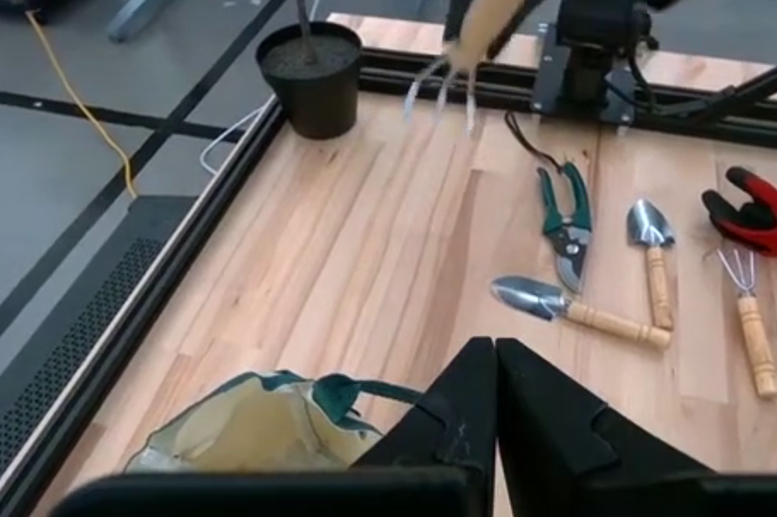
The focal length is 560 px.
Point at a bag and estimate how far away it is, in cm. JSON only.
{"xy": [277, 422], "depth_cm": 34.6}
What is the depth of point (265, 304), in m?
0.534
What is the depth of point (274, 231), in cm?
59.1
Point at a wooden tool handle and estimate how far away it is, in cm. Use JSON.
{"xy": [641, 333], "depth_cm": 49.3}
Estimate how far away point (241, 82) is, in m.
2.202
